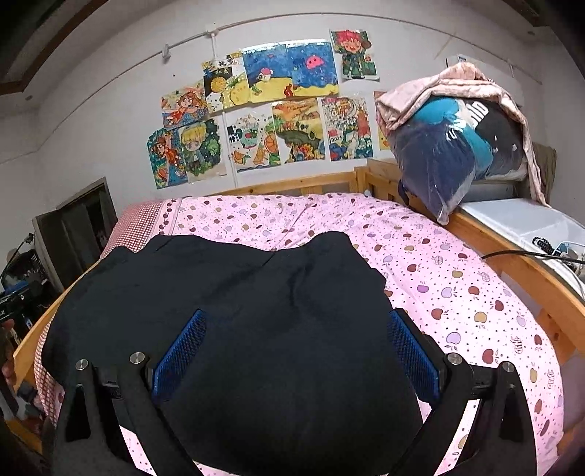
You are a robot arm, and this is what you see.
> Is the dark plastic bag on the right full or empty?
Full and bulging
> How far is the spot at pixel (x=218, y=143) away from the pink apple-print sheet @ (x=457, y=278) (inches)? No need to be exact.
48
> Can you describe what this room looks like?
It's a bedroom with white walls and a wooden-framed bed covered in a pink patterned sheet. A big piece of black fabric lies across the bed, with gripper jaws reaching in from the bottom corners. Colourful cartoon-like pictures hang on the back wall, and a stuffed plastic bag sits at the right.
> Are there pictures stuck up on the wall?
Yes, several colourful ones.
